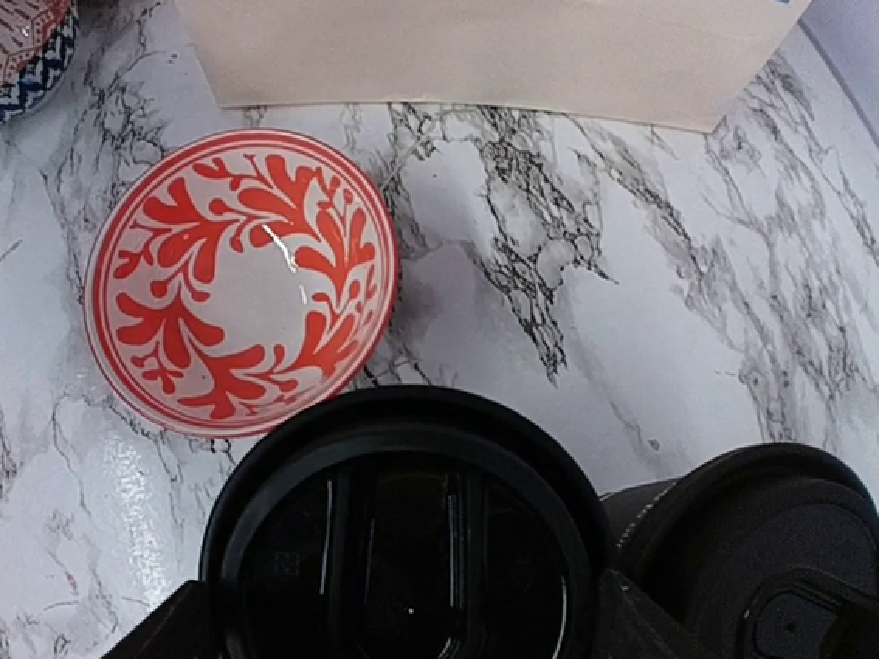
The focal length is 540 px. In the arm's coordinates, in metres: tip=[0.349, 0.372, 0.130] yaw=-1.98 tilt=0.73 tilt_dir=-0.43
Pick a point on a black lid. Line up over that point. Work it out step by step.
Black lid: at (402, 562)
Spot straight below the gripper: (403, 609)
Gap right in the picture: about -0.001 m
Gap up in the picture: about 0.009 m
Picture right, in the arm's axes = (cos(yaw), sin(yaw)) = (cos(-1.98), sin(-1.98)) = (-0.398, -0.917)
Picture up, in the arm's axes = (-sin(yaw), cos(yaw)) = (0.917, -0.398)
Move = gap right * picture right + gap up * picture up = -0.001 * (-0.398, -0.917) + 0.009 * (0.917, -0.398) = (0.009, -0.003) m
Goal = tip + move = (0.349, 0.372) + (0.009, -0.003) = (0.358, 0.369) m
Length of the move = sqrt(0.009^2 + (-0.003)^2) = 0.009 m
Lined up before moving (within 0.02 m)? 0.009 < 0.02, so yes
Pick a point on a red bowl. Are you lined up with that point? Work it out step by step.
Red bowl: at (241, 296)
Spot straight below the gripper: (403, 609)
Gap right in the picture: about -0.065 m
Gap up in the picture: about 0.102 m
Picture right, in the arm's axes = (cos(yaw), sin(yaw)) = (cos(-1.98), sin(-1.98)) = (-0.398, -0.917)
Picture up, in the arm's axes = (-sin(yaw), cos(yaw)) = (0.917, -0.398)
Move = gap right * picture right + gap up * picture up = -0.065 * (-0.398, -0.917) + 0.102 * (0.917, -0.398) = (0.119, 0.019) m
Goal = tip + move = (0.349, 0.372) + (0.119, 0.019) = (0.468, 0.391) m
Length of the move = sqrt(0.119^2 + 0.019^2) = 0.121 m
Lined up (within 0.02 m)? 0.121 >= 0.02, so no
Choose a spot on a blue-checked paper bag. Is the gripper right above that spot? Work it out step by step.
Blue-checked paper bag: at (656, 48)
Spot straight below the gripper: (403, 609)
Gap right in the picture: about 0.122 m
Gap up in the picture: about 0.209 m
Picture right, in the arm's axes = (cos(yaw), sin(yaw)) = (cos(-1.98), sin(-1.98)) = (-0.398, -0.917)
Picture up, in the arm's axes = (-sin(yaw), cos(yaw)) = (0.917, -0.398)
Move = gap right * picture right + gap up * picture up = 0.122 * (-0.398, -0.917) + 0.209 * (0.917, -0.398) = (0.143, -0.195) m
Goal = tip + move = (0.349, 0.372) + (0.143, -0.195) = (0.492, 0.177) m
Length of the move = sqrt(0.143^2 + (-0.195)^2) = 0.242 m
Lined up (within 0.02 m)? 0.242 >= 0.02, so no
